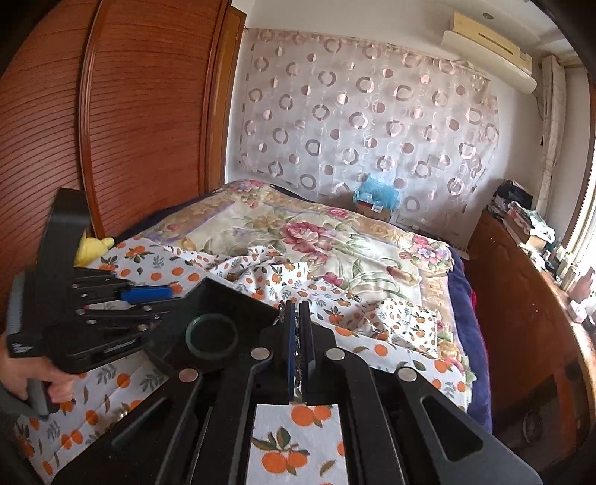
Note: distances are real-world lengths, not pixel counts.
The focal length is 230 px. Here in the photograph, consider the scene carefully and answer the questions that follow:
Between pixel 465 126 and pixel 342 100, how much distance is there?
1045 millimetres

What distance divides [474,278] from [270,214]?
164.7cm

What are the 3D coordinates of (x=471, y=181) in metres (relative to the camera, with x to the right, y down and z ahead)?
(1.445, -0.579, 1.435)

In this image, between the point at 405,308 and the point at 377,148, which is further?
the point at 377,148

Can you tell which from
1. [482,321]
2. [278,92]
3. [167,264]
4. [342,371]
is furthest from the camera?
[278,92]

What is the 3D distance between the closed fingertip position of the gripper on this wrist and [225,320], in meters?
0.190

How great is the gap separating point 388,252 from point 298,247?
1.472 feet

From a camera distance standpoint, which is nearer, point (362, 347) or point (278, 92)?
point (362, 347)

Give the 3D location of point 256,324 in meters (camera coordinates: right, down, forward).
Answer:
(-0.050, 0.091, 0.272)

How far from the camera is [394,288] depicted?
84.2cm

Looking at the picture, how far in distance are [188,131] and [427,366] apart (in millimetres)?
1289

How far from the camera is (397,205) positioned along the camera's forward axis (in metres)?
1.770

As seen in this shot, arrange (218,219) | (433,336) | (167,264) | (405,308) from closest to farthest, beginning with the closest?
(167,264)
(433,336)
(405,308)
(218,219)

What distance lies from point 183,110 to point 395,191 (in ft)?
5.391

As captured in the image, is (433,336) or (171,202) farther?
(171,202)

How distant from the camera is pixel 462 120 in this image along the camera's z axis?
48.53 inches

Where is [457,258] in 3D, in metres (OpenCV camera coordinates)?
(0.929, 0.039, 1.095)

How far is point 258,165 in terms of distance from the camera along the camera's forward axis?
2.086 metres

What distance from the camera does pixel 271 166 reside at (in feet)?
6.734

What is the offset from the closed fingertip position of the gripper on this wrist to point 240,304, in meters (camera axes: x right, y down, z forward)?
(-0.071, 0.029, 0.142)

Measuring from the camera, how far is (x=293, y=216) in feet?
3.995

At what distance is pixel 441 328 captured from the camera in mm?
684

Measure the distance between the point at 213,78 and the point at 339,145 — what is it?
1166mm

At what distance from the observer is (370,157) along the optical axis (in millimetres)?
1730

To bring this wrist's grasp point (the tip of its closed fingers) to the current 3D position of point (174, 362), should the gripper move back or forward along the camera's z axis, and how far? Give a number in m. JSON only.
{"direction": "forward", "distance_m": 0.089}

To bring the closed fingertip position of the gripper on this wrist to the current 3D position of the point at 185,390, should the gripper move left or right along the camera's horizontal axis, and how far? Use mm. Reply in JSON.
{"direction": "left", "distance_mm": 37}

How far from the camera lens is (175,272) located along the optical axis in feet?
1.153
